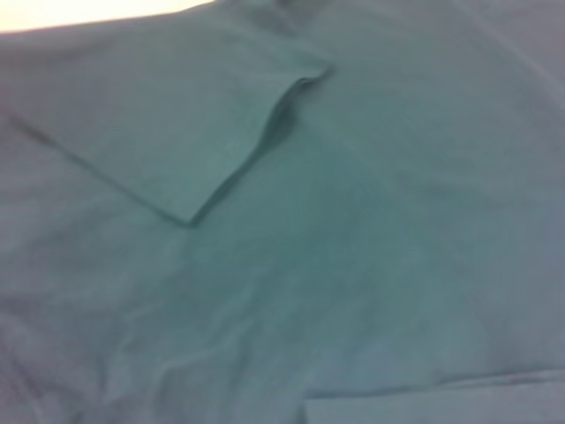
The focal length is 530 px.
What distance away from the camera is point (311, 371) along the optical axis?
0.27m

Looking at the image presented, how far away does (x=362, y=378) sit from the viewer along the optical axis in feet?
0.90

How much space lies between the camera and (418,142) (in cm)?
37.7

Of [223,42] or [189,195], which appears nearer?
[189,195]

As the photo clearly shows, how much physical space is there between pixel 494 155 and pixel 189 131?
21.3 cm

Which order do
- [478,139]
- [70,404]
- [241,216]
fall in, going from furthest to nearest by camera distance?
1. [478,139]
2. [241,216]
3. [70,404]

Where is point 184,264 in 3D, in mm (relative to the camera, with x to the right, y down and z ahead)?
(-57, 28, 296)

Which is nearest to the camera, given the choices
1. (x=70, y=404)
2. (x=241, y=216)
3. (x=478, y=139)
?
(x=70, y=404)

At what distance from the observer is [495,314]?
307 millimetres

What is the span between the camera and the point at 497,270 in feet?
1.06

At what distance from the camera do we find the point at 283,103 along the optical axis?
378 mm

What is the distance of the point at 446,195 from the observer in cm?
35.2

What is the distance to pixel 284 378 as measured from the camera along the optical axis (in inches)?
10.52

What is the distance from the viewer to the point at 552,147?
1.291 feet

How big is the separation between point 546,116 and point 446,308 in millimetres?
200

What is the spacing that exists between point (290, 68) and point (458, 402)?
0.837ft

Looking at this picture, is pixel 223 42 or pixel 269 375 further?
pixel 223 42

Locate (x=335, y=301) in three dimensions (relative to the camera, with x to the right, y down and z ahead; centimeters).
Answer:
(2.6, 4.9, 29.6)

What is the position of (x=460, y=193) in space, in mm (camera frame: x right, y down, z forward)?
(114, -14, 355)

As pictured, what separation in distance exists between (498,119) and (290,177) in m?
0.17

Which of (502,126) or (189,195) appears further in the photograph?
(502,126)

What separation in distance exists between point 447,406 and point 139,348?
15.6cm

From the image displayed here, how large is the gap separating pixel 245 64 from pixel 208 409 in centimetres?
24.7
